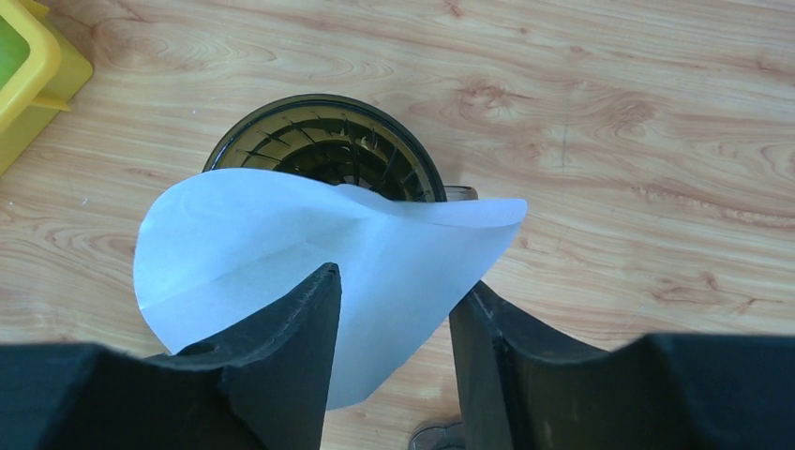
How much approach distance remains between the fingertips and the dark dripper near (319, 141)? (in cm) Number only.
5.8
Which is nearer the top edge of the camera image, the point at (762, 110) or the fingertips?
the point at (762, 110)
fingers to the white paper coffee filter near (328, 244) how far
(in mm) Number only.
21
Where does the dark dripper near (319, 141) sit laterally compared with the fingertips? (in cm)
2.7 left
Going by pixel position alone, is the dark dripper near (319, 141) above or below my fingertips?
above
